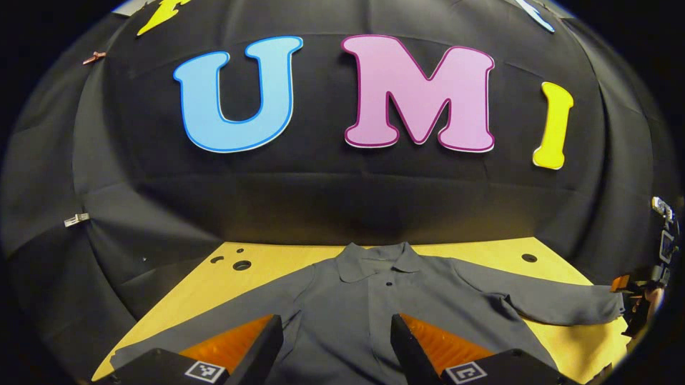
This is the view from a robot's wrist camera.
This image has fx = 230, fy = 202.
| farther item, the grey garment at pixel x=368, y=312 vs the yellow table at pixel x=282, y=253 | The yellow table |
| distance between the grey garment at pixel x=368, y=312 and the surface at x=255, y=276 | 30.0 centimetres |
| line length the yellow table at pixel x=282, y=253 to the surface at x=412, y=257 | 36.8 centimetres |
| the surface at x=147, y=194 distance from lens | 55.2 centimetres |
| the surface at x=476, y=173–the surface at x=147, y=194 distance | 97.6 centimetres |
